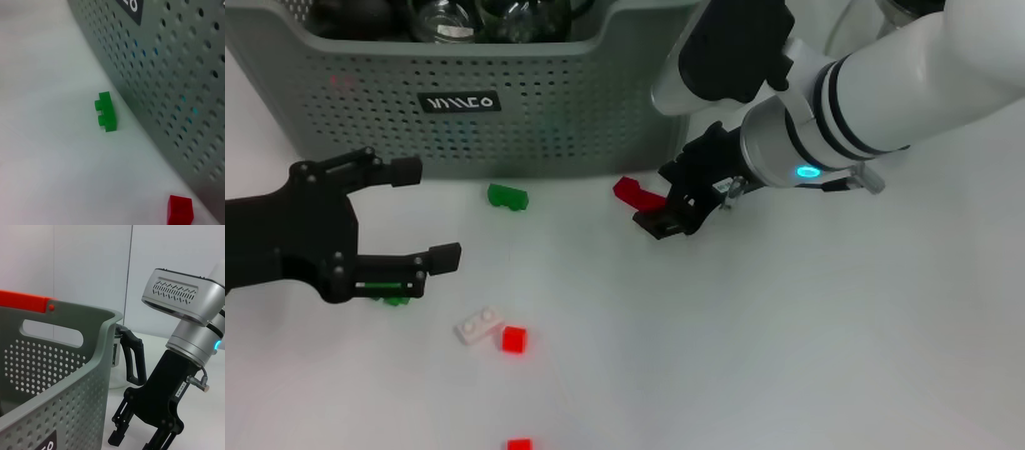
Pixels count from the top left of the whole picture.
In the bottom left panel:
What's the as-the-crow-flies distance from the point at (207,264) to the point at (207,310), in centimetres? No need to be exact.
roughly 60 cm
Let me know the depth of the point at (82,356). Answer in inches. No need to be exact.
16 in from the camera.
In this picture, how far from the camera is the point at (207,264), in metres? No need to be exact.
Estimated at 0.83 m.
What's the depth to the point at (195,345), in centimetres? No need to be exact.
34 cm from the camera.
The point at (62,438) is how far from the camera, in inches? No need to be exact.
I'd estimate 10 in.
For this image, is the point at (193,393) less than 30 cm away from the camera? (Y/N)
N
